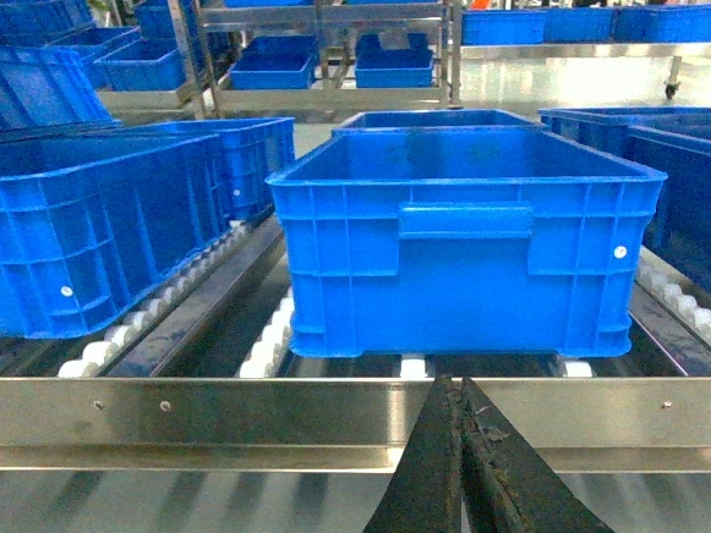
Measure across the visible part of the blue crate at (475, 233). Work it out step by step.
Actual size ≈ 29.2 cm
Edge pixels: (285, 234), (643, 233)
Size in the image = √((643 - 285)² + (234 - 233)²) = 358 px
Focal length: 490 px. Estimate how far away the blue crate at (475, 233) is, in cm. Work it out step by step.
Distance from the camera = focal length · actual size / size in the image = 490 · 29.2 / 358 = 40.0 cm
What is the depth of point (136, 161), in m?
0.57
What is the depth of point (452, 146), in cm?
78.4
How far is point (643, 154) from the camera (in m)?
0.75
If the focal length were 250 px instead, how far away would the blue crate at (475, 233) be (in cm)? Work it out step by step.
Distance from the camera = focal length · actual size / size in the image = 250 · 29.2 / 358 = 20.4 cm
